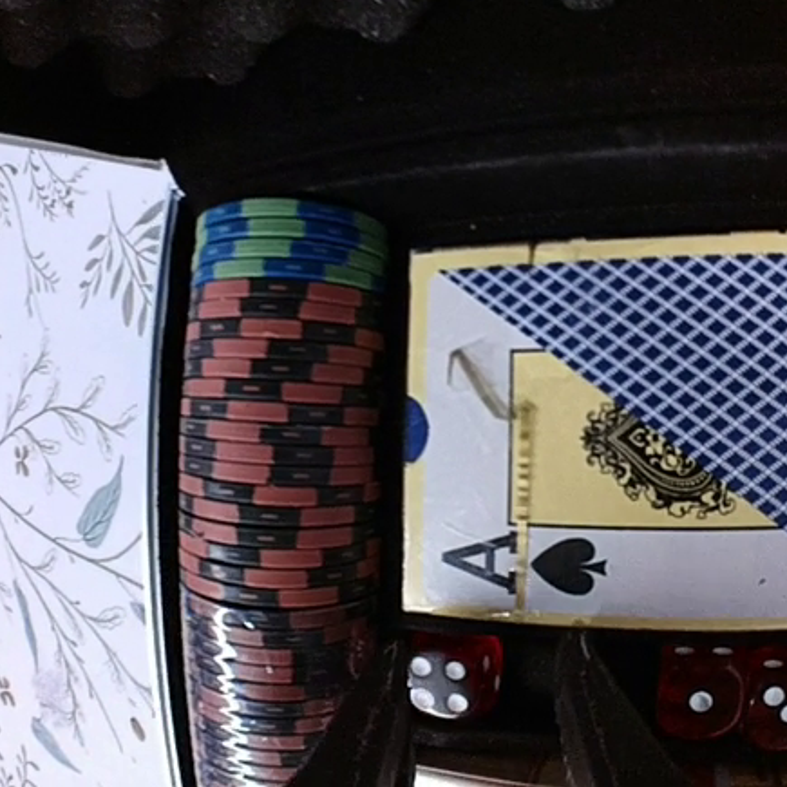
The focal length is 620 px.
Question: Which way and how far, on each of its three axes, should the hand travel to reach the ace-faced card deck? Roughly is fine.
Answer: Right 3 centimetres, up 4 centimetres, forward 2 centimetres

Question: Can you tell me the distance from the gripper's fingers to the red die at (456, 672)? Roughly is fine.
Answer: ~1 centimetre

